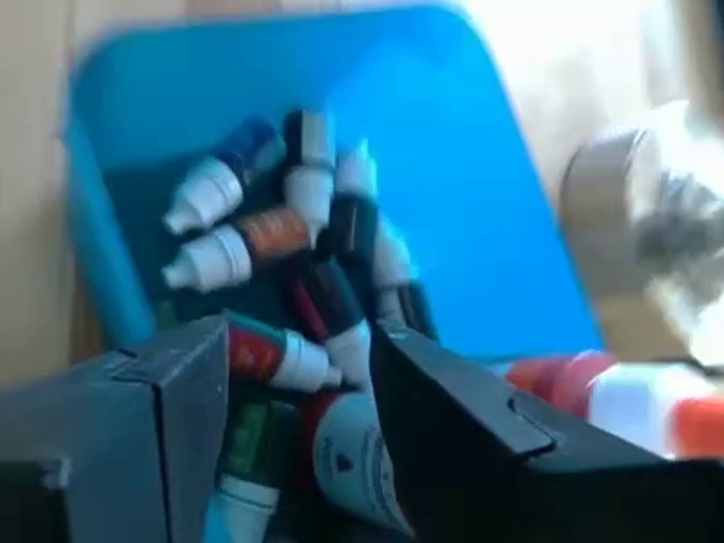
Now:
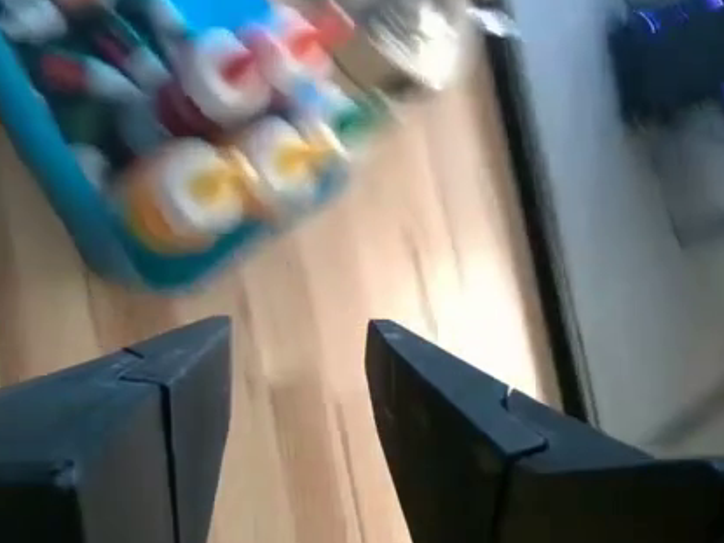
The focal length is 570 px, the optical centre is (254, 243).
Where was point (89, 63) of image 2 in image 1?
[285, 341]
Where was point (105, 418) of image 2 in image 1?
on the gripper
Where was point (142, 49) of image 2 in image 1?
[358, 316]
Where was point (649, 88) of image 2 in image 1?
out of view
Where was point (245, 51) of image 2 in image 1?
hidden
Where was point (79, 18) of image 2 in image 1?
[273, 264]
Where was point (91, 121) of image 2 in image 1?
[272, 435]
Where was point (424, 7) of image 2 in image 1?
out of view
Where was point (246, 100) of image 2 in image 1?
out of view
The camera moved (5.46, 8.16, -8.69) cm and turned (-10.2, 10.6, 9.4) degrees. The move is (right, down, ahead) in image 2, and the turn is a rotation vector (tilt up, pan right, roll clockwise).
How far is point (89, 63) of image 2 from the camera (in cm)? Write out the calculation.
Same point in image 1: (285, 341)
Lens distortion: small
Without the rotation = (285, 341) rotated by (10.2, -10.6, -9.4) degrees = (187, 241)
Disparity in y = 241 − 63 = 178 px
Pixels from centre = 241 − 243 = -2 px
Depth = (focal length × move down − pixels from centre × move ahead) / disparity = (570 × 8.16 − (-2) × (-8.69)) / 178 = (4651.2 − 17.38) / 178 = 4633.82 / 178 = 26.0 cm
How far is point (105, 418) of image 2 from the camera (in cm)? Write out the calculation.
Same point in image 1: it moves with the camera, so can't triangulate
Depth by eye ≈ 5.6 cm
